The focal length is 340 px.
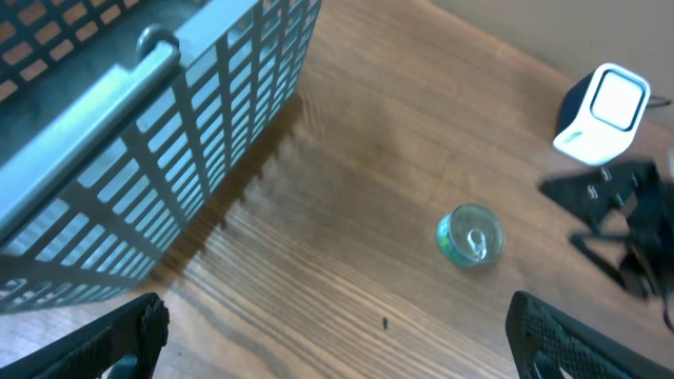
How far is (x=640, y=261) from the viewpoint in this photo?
0.890 ft

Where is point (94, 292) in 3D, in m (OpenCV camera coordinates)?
(-0.176, 0.074, 0.245)

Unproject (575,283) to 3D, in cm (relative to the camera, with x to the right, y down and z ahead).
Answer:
(31.8, 12.4, 45.2)

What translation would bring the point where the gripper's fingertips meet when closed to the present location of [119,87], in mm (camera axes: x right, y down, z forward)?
(-80, -72, 30)

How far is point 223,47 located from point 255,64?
2.28 inches

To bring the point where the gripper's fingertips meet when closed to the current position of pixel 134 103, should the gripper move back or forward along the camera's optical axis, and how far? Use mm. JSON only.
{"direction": "forward", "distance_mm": 34}

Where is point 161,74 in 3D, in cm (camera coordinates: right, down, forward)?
(-6.9, -4.6, 13.3)

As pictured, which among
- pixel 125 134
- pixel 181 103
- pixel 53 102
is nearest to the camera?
pixel 125 134

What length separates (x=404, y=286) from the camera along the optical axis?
0.405m

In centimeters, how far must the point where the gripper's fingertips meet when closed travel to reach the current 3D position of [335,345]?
30.2

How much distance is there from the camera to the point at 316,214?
16.47 inches

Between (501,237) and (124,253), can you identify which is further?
(501,237)

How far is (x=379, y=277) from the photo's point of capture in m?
0.404

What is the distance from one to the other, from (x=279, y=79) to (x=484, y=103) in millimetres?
363

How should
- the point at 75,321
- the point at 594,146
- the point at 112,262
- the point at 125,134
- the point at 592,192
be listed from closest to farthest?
the point at 125,134
the point at 112,262
the point at 592,192
the point at 75,321
the point at 594,146

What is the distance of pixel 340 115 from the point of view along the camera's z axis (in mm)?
482

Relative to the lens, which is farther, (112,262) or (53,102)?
(53,102)

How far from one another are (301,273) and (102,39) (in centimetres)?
36.7

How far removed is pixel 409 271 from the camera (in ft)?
1.357

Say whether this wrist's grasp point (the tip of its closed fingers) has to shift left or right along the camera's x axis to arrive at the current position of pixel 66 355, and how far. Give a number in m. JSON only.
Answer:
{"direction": "left", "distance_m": 0.049}

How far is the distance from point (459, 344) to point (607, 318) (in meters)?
0.217

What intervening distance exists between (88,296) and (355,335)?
25.2 centimetres

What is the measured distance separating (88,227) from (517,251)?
18.38 inches

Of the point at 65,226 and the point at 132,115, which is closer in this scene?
the point at 132,115

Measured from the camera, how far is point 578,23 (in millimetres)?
552

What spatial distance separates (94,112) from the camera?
122mm

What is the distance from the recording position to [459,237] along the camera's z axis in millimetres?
409
